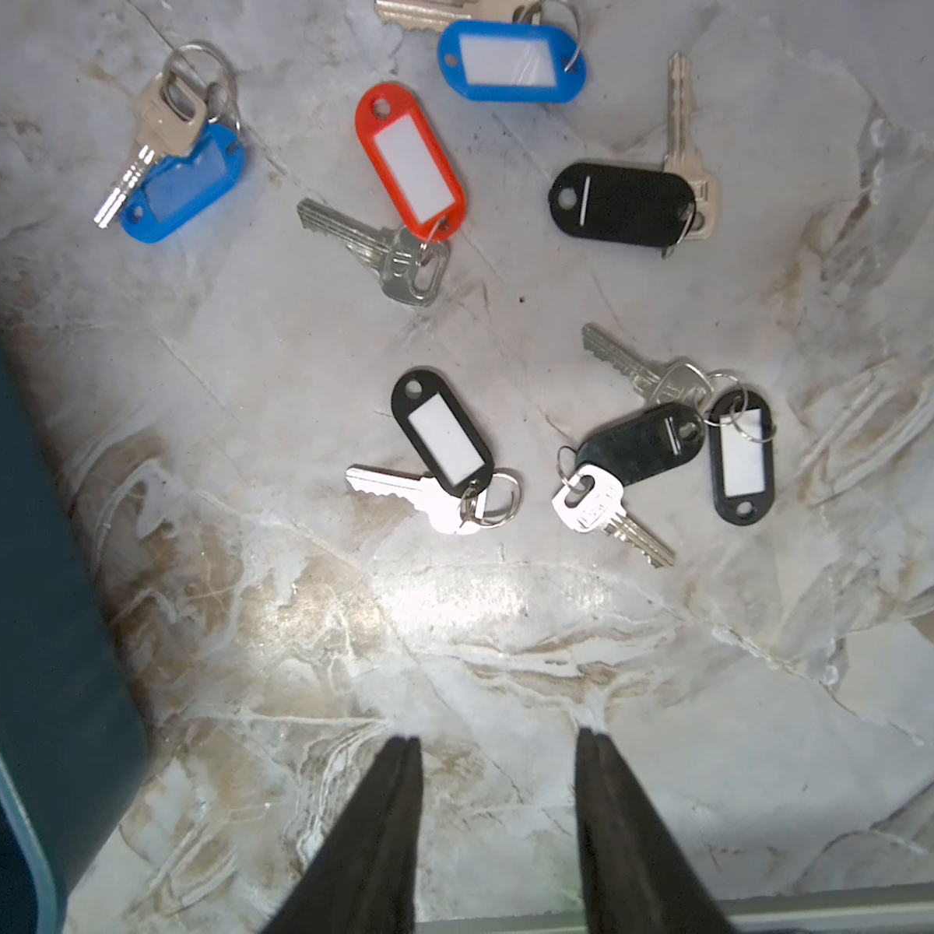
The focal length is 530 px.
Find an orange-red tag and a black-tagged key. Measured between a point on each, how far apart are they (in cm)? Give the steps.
Orange-red tag: pixel (399, 144), depth ≈ 17.1 cm
Black-tagged key: pixel (607, 202), depth ≈ 17.4 cm
Gap across the image ≈ 7.0 cm
Depth gap = 17.4 − 17.1 = 0.3 cm
Distance = √(gap across the image² + depth gap²) = √(7.0² + 0.3²) = 7.0 cm
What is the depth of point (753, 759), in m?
0.224
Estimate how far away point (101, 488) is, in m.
0.198
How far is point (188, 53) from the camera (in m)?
0.169
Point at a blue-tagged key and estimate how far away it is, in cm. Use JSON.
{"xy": [519, 63], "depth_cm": 16.1}
